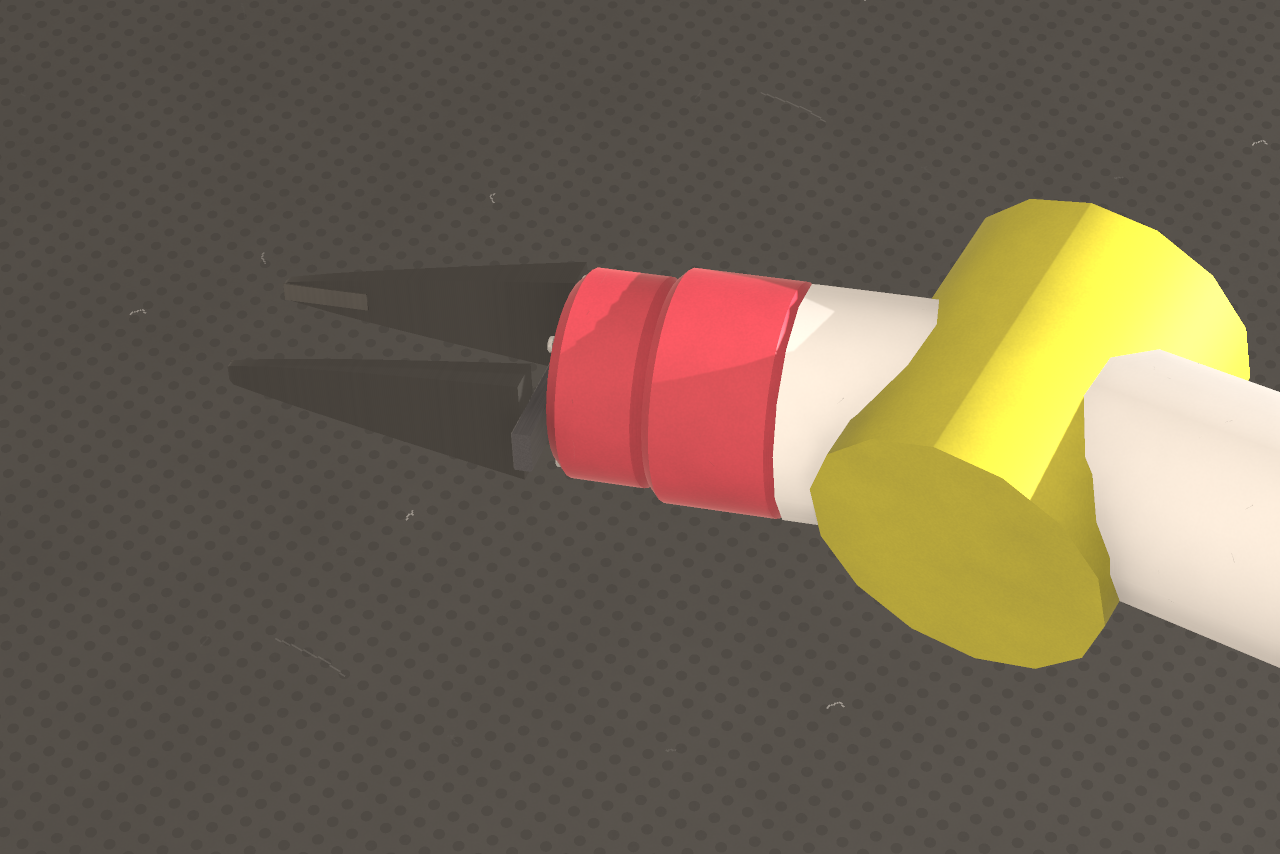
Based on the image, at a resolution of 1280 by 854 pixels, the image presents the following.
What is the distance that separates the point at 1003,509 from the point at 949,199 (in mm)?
495

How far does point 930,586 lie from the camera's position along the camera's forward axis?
3.057 feet

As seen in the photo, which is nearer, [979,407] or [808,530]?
[979,407]

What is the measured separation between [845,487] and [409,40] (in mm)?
563

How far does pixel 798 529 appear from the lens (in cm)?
126.0

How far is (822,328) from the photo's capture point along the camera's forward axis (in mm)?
928

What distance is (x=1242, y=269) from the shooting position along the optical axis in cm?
133.8

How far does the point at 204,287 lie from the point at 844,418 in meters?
0.489

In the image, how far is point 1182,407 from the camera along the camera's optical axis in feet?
2.889

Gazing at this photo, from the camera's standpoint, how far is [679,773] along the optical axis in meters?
1.194

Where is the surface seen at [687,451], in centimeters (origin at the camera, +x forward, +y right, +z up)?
(93.5, 1.4, -0.7)

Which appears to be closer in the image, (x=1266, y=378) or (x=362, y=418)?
(x=362, y=418)

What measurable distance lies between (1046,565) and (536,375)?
44.8 centimetres

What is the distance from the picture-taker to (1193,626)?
88.6cm

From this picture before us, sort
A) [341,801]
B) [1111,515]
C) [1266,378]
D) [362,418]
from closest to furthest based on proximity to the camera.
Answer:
1. [1111,515]
2. [362,418]
3. [341,801]
4. [1266,378]

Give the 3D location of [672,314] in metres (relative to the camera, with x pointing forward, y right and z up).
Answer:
(0.937, 0.010, 0.033)

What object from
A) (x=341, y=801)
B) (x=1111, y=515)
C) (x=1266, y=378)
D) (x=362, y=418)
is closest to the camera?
(x=1111, y=515)

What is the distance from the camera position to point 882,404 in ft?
2.974

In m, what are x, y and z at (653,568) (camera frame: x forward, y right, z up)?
(1.250, 0.005, -0.056)

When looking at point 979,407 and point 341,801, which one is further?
point 341,801

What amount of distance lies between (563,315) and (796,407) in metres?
0.079

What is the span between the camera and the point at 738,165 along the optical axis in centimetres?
137.5

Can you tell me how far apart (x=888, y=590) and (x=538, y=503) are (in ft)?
1.129
